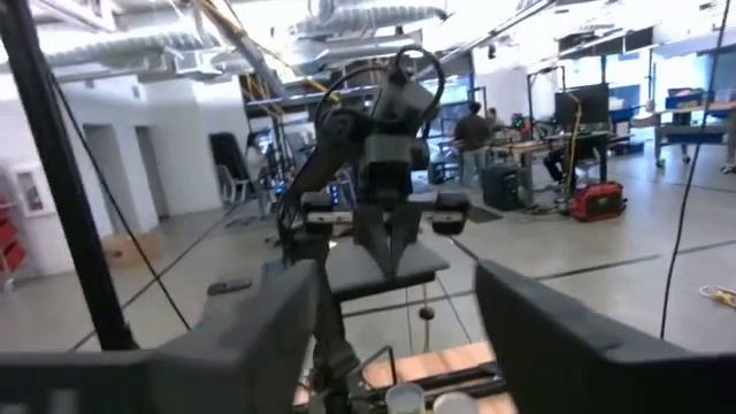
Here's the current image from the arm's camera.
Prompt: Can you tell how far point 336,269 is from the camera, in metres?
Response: approximately 1.213 m

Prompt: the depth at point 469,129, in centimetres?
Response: approximately 534.0 cm

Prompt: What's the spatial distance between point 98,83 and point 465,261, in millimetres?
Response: approximately 5648 mm

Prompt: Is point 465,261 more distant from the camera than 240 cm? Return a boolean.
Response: true

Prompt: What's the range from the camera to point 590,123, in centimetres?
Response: approximately 427.3 cm

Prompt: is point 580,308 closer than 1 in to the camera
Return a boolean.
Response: false

